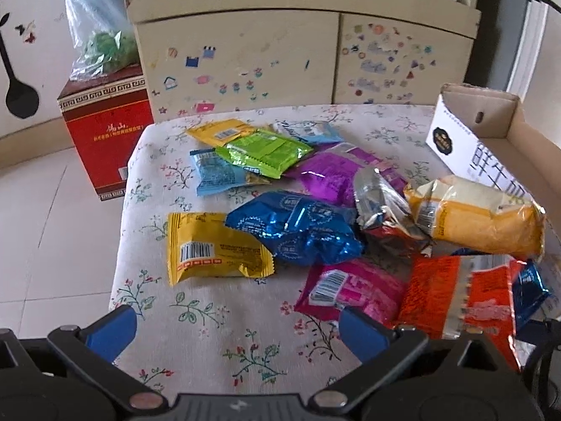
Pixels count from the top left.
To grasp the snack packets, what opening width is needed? Maybe 4.9 centimetres.
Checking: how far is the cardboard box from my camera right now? The depth is 34.8 centimetres.
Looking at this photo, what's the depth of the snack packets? Estimated at 19.8 centimetres.
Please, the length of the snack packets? Best guess, 9.1 centimetres.
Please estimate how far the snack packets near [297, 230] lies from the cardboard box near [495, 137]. Just about 41.9 centimetres.
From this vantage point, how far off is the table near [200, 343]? Depth: 20.6 centimetres.
